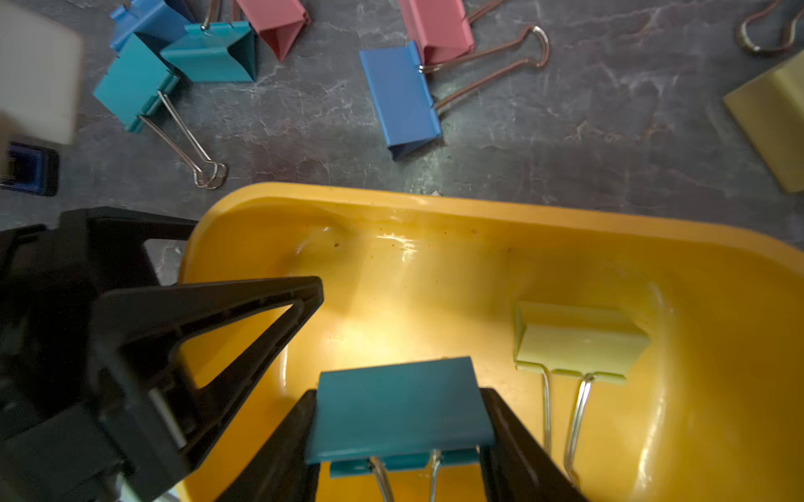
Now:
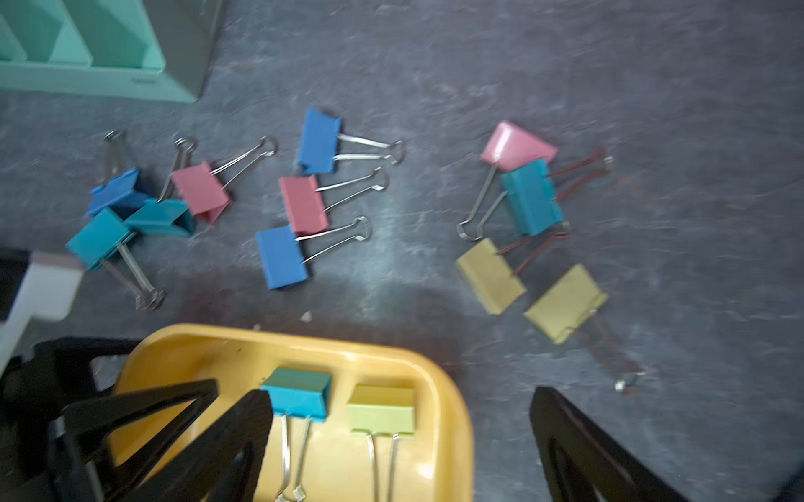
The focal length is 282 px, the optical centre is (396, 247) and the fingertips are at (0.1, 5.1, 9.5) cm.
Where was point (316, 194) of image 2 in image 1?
out of view
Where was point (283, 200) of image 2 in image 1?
[393, 7]
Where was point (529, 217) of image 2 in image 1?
out of view
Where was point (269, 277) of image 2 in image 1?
[384, 128]
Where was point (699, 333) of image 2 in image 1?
out of view
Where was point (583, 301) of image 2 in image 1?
out of view
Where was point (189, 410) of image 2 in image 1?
[288, 319]
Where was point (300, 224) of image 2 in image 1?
[433, 35]
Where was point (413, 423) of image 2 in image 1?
[635, 360]
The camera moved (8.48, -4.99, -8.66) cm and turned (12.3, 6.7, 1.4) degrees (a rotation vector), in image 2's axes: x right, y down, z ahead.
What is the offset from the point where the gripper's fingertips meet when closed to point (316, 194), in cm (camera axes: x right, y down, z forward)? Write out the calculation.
Match in image 1: out of view, so can't triangulate
Depth ≈ 26.9 cm
Right of the camera ≈ -7.6 cm
Down from the camera ≈ -4.8 cm
Offset = (right, down, depth) − fingertips = (-7.6, -4.8, 26.9) − (0.1, 5.1, 9.5) = (-7.7, -9.9, 17.4) cm
If I closed now, would that point be between the fingertips? no
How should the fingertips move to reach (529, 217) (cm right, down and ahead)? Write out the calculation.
Match in image 1: out of view, so can't triangulate
Depth ≈ 22.7 cm
Right of the camera = (x − centre x) × depth / focal length = (529 − 396) × 22.7 / 282 = 10.7 cm
Down from the camera = (y − centre y) × depth / focal length = (217 − 247) × 22.7 / 282 = -2.4 cm
Offset = (right, down, depth) − fingertips = (10.7, -2.4, 22.7) − (0.1, 5.1, 9.5) = (10.6, -7.5, 13.2) cm
If I closed now, would that point be between the fingertips? no
